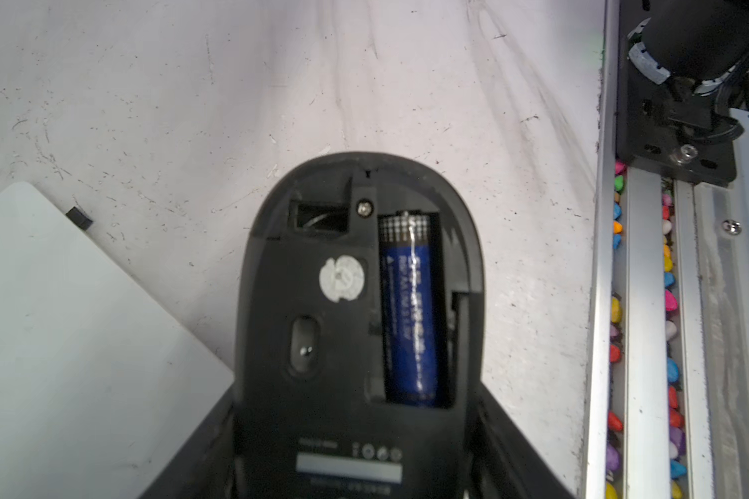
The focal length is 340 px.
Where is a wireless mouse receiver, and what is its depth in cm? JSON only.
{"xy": [78, 219], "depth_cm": 21.2}
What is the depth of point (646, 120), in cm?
23.9
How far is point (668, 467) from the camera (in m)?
0.168
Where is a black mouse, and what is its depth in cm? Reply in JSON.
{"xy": [355, 309], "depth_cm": 7.6}
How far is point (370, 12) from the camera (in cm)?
29.9
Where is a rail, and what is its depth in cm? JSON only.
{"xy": [639, 329], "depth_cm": 19.4}
